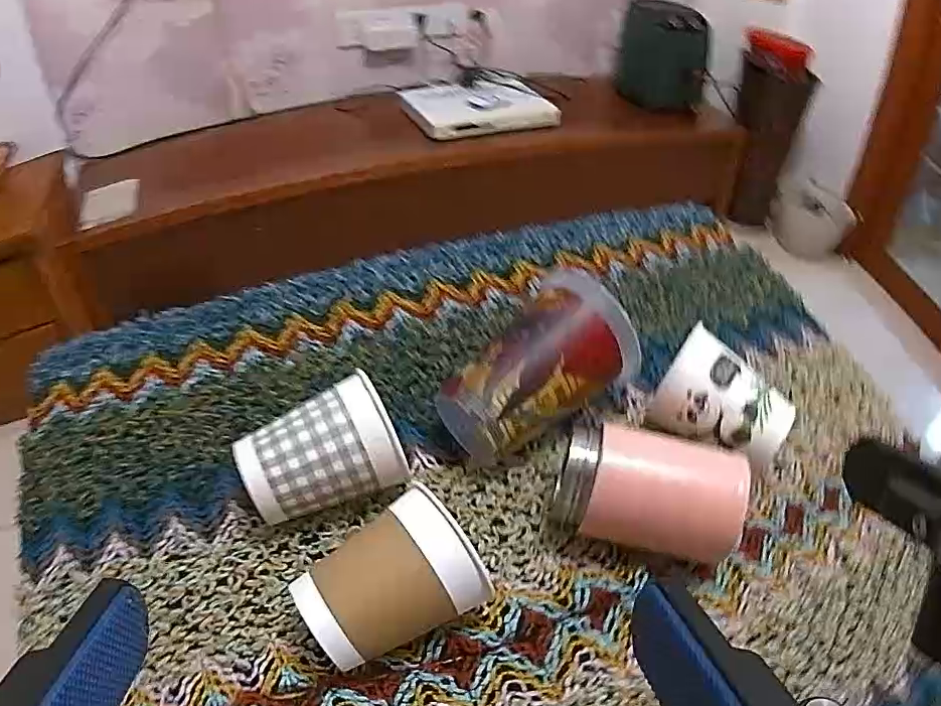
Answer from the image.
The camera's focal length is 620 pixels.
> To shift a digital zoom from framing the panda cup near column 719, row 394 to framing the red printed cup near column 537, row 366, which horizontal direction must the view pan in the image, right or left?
left
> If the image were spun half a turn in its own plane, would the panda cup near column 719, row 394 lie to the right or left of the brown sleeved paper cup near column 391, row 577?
left
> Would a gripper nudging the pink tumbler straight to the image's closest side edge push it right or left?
right
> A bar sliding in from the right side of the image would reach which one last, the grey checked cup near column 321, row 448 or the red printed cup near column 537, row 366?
the grey checked cup
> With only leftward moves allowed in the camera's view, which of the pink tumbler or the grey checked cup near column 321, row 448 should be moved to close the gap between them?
the pink tumbler
